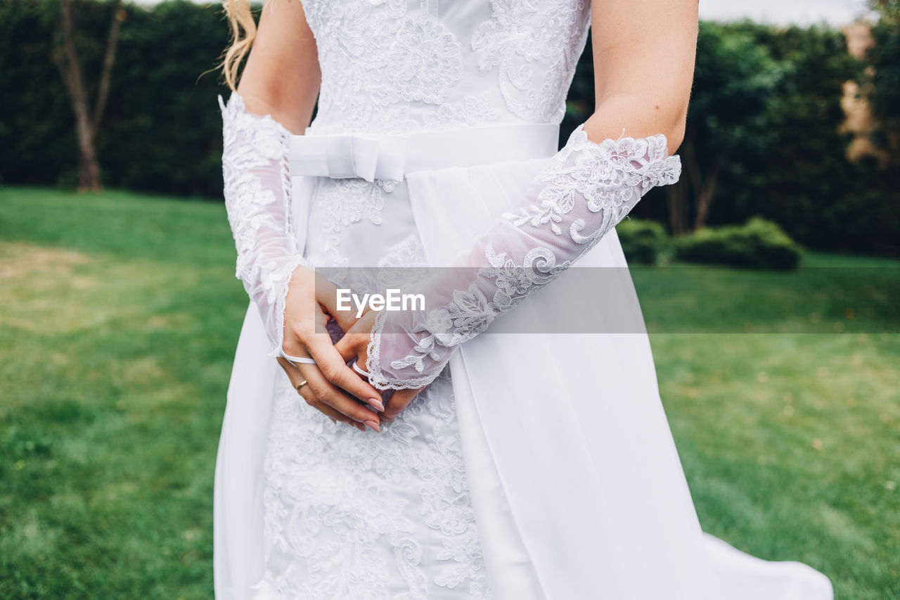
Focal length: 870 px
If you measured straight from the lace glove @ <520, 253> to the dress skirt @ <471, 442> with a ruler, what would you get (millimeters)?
Estimated: 185 mm.

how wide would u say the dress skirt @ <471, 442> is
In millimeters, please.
I'd put it at 609 mm.

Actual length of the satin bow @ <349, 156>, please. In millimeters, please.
Around 115 mm long.

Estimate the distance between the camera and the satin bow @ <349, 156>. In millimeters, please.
I'd say 873 mm.

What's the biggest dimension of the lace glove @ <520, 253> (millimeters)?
About 337 mm, I think.

